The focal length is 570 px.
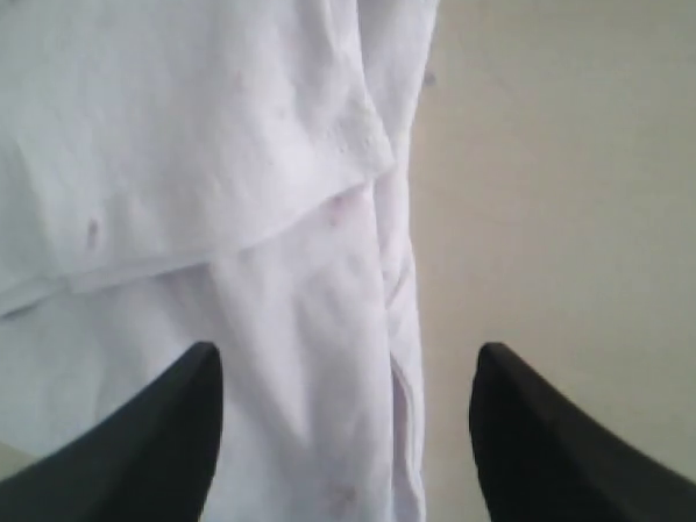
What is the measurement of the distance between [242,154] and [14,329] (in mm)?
129

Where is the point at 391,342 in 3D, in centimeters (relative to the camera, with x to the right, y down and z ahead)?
(1.4, 2.7, 19.0)

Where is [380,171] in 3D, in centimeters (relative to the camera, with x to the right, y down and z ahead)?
(1.0, -2.8, 17.8)

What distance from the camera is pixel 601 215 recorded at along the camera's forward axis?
0.589ft

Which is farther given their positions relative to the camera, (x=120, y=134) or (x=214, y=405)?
(x=120, y=134)

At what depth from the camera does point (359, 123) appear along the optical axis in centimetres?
17.3

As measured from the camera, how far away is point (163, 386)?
0.308ft

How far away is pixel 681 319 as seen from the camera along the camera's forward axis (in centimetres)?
17.3

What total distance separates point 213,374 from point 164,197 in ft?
0.268

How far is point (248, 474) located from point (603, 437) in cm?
14.7

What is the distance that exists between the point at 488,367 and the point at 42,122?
0.522 ft

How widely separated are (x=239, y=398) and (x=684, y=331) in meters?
0.143

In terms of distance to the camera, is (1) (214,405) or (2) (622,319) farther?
(2) (622,319)

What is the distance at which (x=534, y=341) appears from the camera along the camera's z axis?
18.4cm

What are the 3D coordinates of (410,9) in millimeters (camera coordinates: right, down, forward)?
(21, -84, 188)

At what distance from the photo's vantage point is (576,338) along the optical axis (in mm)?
180

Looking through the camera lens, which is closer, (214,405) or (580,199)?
(214,405)

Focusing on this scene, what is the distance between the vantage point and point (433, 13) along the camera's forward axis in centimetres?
18.8

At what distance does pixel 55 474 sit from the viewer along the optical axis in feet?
0.229

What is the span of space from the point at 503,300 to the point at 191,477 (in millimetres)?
117

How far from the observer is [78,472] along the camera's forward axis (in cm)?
7.1
